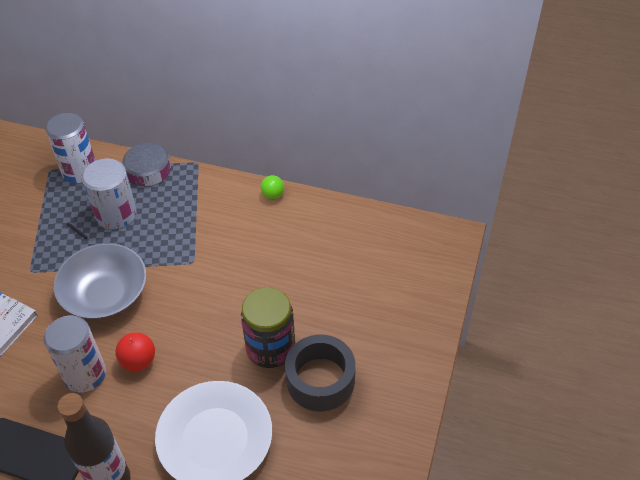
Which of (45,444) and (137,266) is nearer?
(45,444)

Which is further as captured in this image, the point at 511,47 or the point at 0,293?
the point at 511,47

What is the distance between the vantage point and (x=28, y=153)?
1.622 meters

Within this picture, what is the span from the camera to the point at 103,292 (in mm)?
1415

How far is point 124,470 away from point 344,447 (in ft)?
1.029

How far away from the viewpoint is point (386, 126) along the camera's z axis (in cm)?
179.2

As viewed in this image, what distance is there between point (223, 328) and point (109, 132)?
0.889m

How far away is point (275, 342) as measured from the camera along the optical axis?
49.78 inches

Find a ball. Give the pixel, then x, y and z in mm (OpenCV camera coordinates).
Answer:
(272, 187), at (-84, -93, 1510)

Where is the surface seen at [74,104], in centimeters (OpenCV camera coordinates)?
(-58.7, -32.4, 203.5)

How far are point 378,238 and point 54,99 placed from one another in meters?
0.986

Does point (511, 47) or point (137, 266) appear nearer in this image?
point (137, 266)

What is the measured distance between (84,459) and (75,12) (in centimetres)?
106.3

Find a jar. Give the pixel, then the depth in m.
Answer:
[267, 327], 1.235 m

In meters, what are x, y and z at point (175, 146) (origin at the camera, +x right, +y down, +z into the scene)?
(-0.347, -0.225, 2.046)

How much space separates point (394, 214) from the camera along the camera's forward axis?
1.516m

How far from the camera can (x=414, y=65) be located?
1645mm

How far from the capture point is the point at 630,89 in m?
2.986

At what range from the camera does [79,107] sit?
2039 millimetres
